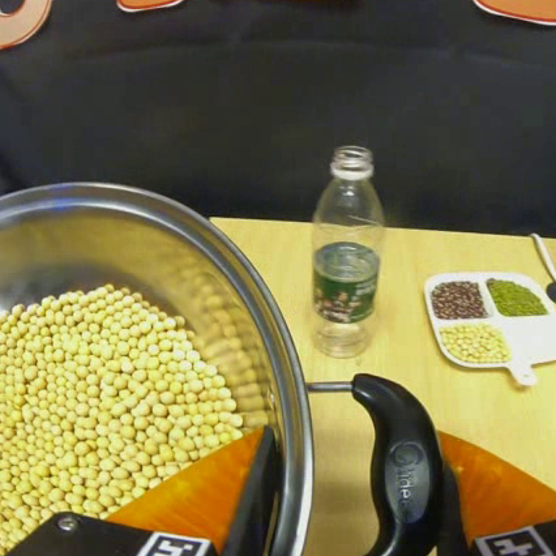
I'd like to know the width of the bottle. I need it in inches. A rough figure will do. 2
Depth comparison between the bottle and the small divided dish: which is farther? small divided dish
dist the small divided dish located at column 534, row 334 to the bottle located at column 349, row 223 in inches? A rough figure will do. 11
